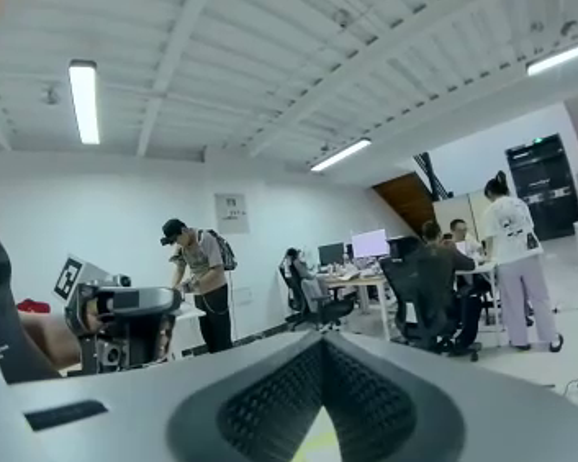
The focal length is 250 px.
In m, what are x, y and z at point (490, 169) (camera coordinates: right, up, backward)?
(5.969, 1.799, -5.809)

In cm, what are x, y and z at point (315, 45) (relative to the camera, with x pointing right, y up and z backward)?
(19.5, 167.1, -188.2)

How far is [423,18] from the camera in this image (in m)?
1.418

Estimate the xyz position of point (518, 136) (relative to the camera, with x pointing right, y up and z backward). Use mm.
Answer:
(7069, 2901, -5447)

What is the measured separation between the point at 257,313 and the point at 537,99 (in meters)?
5.001

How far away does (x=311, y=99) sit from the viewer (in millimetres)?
2543

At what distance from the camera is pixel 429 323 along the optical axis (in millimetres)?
1570

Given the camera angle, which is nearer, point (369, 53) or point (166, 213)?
point (369, 53)

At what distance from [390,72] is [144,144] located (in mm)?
3081

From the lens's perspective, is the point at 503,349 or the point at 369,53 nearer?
the point at 503,349

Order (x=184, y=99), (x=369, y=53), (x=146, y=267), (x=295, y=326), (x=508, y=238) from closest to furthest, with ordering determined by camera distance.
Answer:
(x=508, y=238) < (x=369, y=53) < (x=184, y=99) < (x=146, y=267) < (x=295, y=326)

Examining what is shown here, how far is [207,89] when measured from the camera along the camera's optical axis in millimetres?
2359

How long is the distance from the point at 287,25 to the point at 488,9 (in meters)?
1.820

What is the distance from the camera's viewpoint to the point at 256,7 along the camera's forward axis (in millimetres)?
1451

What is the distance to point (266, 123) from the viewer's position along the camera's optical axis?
10.546ft

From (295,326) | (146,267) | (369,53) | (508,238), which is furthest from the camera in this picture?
(295,326)

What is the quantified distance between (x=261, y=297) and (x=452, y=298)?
2715 millimetres

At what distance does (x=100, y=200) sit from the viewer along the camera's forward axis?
282.1cm

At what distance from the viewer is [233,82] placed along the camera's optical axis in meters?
2.312

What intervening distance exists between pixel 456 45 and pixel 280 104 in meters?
2.082

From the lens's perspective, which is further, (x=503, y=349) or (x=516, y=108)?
(x=516, y=108)

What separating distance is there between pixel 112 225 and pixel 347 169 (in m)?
4.170

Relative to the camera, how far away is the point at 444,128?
10.563 ft
